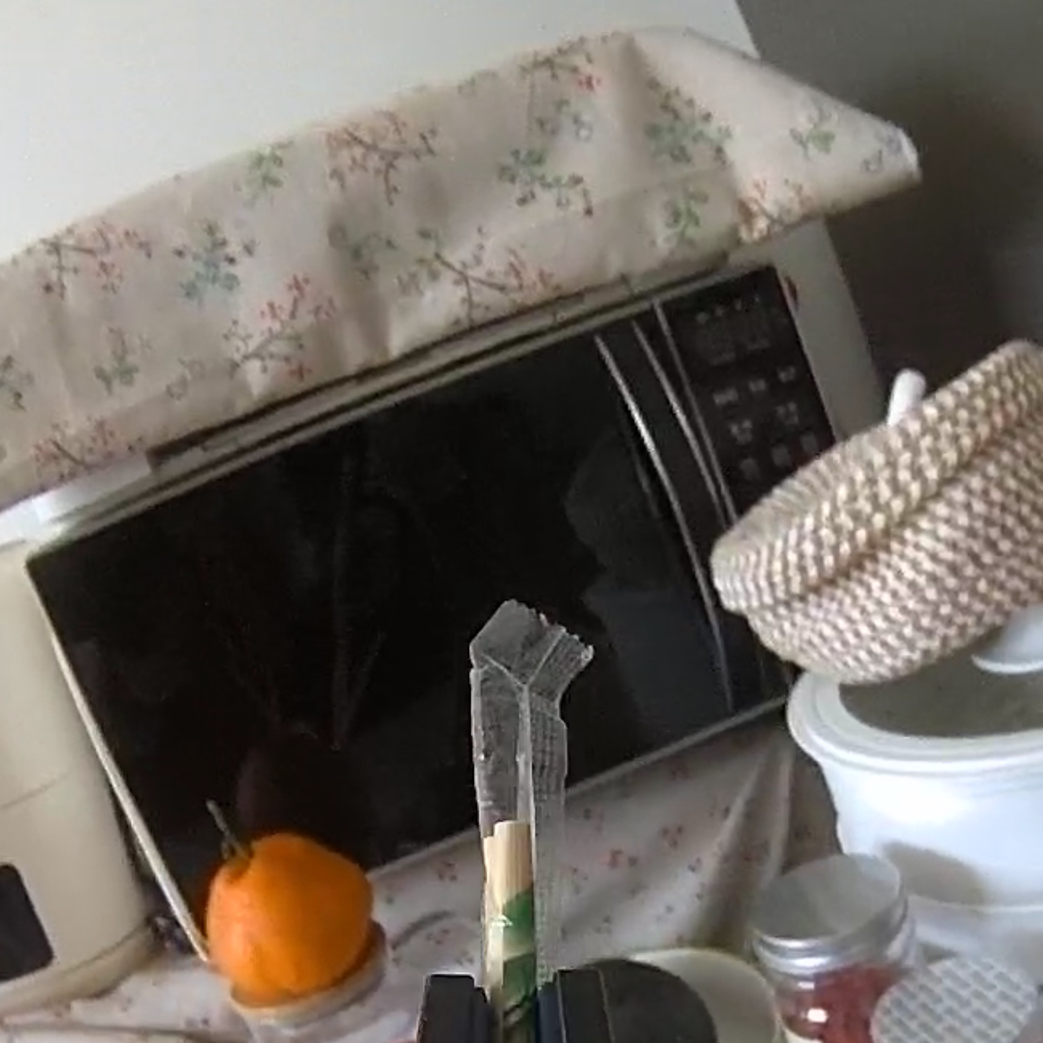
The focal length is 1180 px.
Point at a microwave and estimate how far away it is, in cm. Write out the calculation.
Pixel: (269, 616)
Edges: (95, 729), (830, 443)
Size in the image = √((830 − 95)² + (729 − 443)²) = 789 px
Real size ≈ 44.6 cm
Depth = focal length × real size ÷ size in the image = 1180 × 44.6 ÷ 789 = 66.7 cm
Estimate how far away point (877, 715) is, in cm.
46.3
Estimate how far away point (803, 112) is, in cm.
56.3
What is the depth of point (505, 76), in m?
0.569
